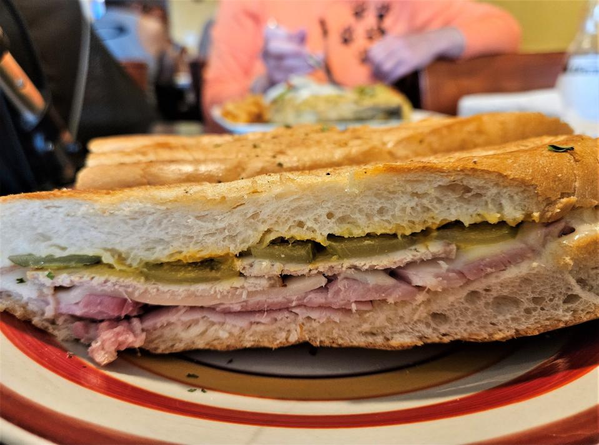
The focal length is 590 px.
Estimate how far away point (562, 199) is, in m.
0.37
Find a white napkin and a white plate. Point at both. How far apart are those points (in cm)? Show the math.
White napkin: pixel (513, 102), depth: about 75.4 cm
White plate: pixel (341, 124), depth: about 67.4 cm
Difference in the image plane: about 22.8 cm
Depth difference = 75.4 - 67.4 = 8.0 cm
Total distance = sqrt(difference in the image plane^2 + depth difference^2) = sqrt(22.8^2 + 8.0^2) = 24.2 cm
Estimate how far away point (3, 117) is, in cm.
51.7
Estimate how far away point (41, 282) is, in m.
0.40
